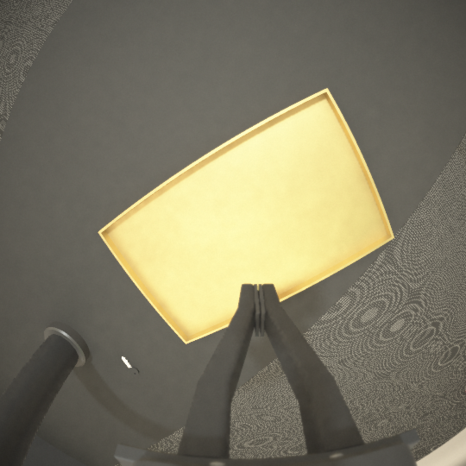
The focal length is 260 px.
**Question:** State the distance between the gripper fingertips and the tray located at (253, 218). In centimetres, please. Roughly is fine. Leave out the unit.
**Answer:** 12

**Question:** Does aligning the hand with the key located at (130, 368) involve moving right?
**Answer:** no

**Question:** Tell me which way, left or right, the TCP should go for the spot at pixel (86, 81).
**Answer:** left

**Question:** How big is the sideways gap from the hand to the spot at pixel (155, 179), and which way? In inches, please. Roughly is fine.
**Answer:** 4 left

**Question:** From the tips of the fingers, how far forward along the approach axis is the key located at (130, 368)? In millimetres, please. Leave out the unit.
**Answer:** 110

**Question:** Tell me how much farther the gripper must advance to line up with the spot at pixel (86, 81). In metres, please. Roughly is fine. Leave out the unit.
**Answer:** 0.13

